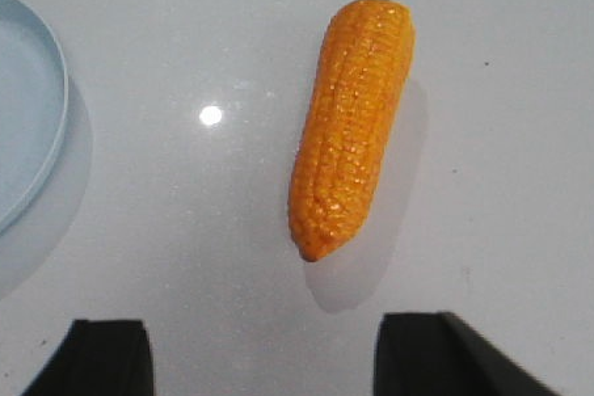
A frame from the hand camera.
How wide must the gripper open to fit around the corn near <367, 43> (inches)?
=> 1.5 inches.
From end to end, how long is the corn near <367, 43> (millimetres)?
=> 130 millimetres.
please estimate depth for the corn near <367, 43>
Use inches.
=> 11.9 inches.
